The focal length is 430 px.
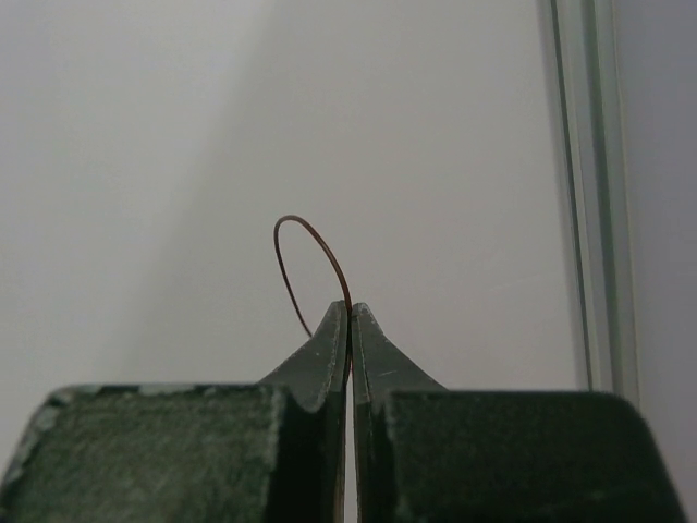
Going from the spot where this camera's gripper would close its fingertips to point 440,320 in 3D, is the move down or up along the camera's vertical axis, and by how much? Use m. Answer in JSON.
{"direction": "down", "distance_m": 0.028}

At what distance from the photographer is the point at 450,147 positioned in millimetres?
311

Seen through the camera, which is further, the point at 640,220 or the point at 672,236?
the point at 640,220

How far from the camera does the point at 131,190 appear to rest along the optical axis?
300 mm

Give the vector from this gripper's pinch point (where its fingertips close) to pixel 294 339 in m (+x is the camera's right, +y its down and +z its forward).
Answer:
(-0.044, 0.041, 0.181)

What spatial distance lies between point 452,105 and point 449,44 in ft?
0.13

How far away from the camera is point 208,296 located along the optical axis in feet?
1.05

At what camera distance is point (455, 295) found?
334 mm

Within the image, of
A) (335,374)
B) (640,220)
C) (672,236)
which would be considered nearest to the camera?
(335,374)

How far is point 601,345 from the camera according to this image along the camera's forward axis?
13.46 inches

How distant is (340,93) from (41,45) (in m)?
0.20

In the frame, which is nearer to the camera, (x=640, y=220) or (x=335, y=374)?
(x=335, y=374)

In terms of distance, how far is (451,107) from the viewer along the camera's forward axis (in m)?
0.30

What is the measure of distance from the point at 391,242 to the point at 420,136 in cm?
8.0

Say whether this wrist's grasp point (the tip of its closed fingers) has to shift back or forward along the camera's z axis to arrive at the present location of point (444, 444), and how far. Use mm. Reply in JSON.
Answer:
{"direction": "back", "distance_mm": 118}

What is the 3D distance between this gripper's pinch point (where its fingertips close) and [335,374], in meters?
0.06

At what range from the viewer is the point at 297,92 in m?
0.29

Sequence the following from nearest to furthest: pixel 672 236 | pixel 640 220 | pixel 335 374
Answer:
pixel 335 374 < pixel 672 236 < pixel 640 220

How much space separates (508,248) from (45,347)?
1.182ft

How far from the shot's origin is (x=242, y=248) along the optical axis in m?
0.32

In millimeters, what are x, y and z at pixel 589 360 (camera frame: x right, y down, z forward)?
(198, 80, 353)

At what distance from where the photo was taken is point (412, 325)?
0.34 meters

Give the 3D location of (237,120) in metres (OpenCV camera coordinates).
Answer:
(-0.080, -0.100, 0.296)

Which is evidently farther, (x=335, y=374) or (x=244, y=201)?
(x=244, y=201)

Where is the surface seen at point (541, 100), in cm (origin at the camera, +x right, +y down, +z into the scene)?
(13.7, -11.9, 30.8)

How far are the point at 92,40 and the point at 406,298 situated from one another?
28.1 centimetres

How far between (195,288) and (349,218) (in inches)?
4.95
